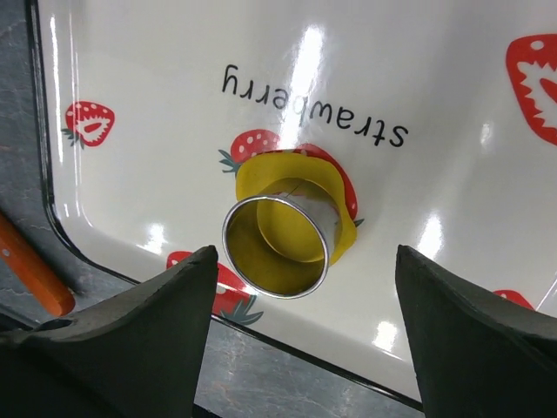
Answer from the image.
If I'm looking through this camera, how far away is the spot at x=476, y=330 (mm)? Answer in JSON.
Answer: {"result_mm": 74}
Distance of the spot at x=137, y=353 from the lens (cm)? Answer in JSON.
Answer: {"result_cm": 8.2}
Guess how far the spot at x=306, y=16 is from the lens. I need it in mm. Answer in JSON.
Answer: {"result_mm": 186}
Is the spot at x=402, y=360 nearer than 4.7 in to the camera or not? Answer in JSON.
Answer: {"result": false}
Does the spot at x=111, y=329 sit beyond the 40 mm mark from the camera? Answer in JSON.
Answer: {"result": true}
